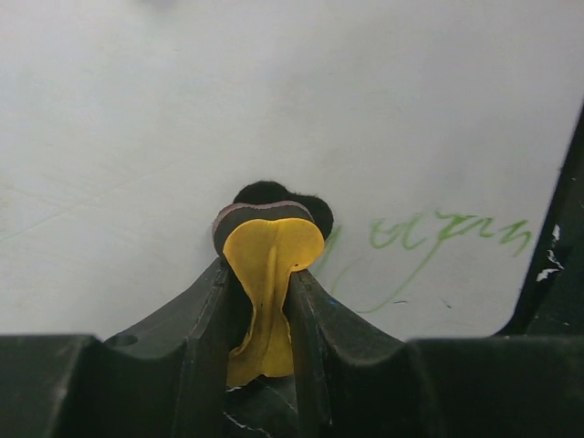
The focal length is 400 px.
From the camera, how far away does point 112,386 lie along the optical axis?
40mm

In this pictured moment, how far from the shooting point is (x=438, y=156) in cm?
14.4

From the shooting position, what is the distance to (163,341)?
7.2 centimetres

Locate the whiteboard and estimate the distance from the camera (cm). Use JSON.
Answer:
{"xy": [113, 137], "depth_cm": 12.2}

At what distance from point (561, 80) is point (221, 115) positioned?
120mm

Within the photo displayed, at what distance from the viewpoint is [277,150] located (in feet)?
0.434

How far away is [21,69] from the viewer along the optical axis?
0.109 meters

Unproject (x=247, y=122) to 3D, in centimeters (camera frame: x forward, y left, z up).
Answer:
(12.7, 1.4, 3.1)

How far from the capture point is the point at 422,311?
17.0 centimetres

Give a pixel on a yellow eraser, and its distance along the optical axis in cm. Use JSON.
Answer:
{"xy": [273, 251], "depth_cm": 12.4}

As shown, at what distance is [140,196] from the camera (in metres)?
0.131

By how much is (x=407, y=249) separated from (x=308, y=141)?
0.193 feet

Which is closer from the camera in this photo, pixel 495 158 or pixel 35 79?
pixel 35 79

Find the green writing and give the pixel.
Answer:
(451, 228)

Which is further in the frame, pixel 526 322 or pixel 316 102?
pixel 526 322

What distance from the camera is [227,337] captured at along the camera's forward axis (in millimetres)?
120

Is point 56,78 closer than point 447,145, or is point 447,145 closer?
point 56,78

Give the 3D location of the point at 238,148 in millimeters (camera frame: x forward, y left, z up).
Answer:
(130, 18, 23)

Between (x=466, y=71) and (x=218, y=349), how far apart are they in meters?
0.119

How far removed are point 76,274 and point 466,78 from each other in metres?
0.150
